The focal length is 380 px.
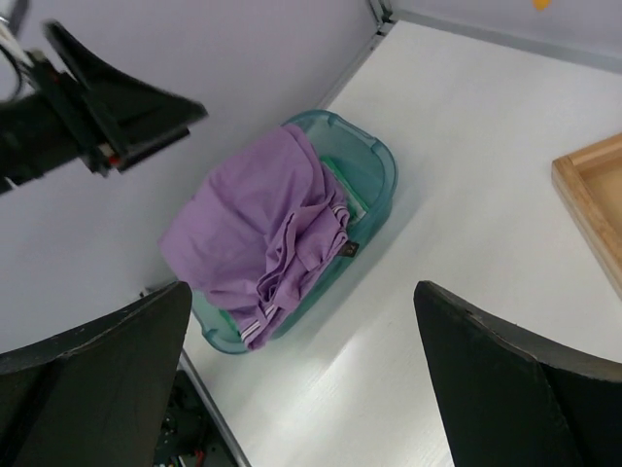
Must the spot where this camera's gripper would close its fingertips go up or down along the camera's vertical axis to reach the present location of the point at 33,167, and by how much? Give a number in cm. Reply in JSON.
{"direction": "up", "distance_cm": 7.1}

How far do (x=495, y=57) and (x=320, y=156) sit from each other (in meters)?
0.302

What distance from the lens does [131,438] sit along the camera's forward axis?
100mm

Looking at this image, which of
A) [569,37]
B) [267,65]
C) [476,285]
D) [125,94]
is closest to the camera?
[125,94]

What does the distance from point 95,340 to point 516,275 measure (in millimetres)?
464

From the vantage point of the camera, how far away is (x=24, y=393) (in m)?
0.062

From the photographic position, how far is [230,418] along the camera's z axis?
56.5 cm

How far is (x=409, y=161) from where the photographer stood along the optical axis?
0.578 metres

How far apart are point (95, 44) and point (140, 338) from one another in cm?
55.7

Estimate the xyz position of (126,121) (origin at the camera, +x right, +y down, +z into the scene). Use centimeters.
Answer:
(-14.3, -9.0, 29.3)

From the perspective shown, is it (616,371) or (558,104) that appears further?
(558,104)

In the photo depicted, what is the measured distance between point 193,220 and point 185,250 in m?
0.046

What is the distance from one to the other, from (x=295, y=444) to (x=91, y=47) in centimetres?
60.2

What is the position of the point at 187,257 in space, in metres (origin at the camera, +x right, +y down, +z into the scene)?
(-0.179, 0.030, 0.550)

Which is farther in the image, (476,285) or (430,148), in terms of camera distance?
(430,148)

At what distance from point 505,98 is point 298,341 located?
0.457 m

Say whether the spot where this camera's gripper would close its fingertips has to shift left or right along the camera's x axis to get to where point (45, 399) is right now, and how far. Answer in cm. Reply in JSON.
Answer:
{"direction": "left", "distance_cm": 4.4}

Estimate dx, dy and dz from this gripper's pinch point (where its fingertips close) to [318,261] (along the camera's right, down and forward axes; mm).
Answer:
(12, 9, 305)

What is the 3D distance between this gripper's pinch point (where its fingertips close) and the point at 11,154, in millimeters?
253

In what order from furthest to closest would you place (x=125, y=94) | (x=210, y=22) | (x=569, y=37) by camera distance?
(x=210, y=22), (x=569, y=37), (x=125, y=94)

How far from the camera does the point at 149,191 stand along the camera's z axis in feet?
2.210

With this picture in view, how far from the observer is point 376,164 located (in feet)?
1.677

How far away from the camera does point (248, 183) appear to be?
561 mm

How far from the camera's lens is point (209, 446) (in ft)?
1.823

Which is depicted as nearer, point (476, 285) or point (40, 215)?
point (476, 285)

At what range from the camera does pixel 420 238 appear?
52.3 cm

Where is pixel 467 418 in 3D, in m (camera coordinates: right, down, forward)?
(0.042, 0.049, 0.101)
